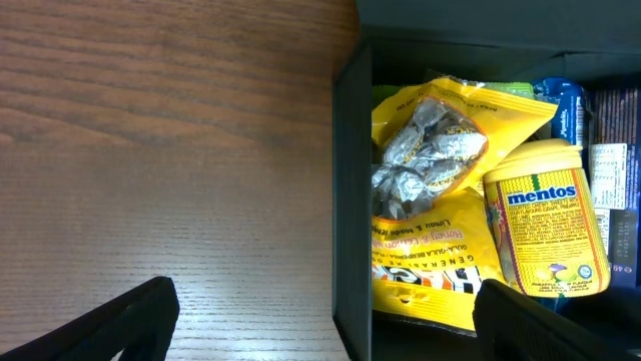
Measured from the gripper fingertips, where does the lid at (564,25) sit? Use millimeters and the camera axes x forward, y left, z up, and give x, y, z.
[93, -142, 125]
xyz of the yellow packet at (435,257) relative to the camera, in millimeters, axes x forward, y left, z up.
[180, -62, -42]
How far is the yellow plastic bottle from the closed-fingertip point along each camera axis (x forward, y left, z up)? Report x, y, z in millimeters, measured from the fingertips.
[90, -135, -15]
